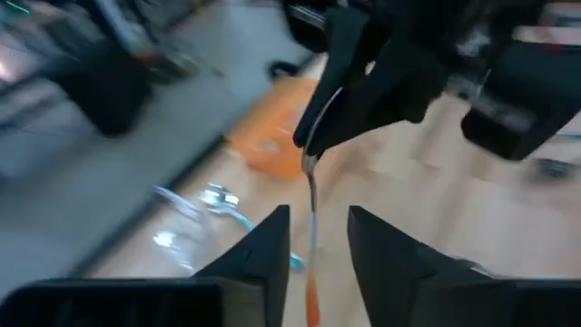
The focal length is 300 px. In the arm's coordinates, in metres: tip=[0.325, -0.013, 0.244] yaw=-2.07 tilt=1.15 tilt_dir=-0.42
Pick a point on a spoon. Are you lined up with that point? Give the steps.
Spoon: at (221, 201)
Where the gripper would land, going straight down: below the image
Gap right in the image: about -0.166 m
Gap up in the image: about 0.219 m
Image right, in the arm's axes = (cos(yaw), sin(yaw)) = (cos(-2.07), sin(-2.07)) = (-0.479, -0.878)
Image up, in the arm's axes = (-sin(yaw), cos(yaw)) = (0.878, -0.479)
Move = gap right * image right + gap up * image up = -0.166 * (-0.479, -0.878) + 0.219 * (0.878, -0.479) = (0.272, 0.041) m
Target = tip + move = (0.325, -0.013) + (0.272, 0.041) = (0.597, 0.028) m
Length of the move = sqrt(0.272^2 + 0.041^2) = 0.275 m
Lined up (within 0.02 m)? 0.275 >= 0.02, so no
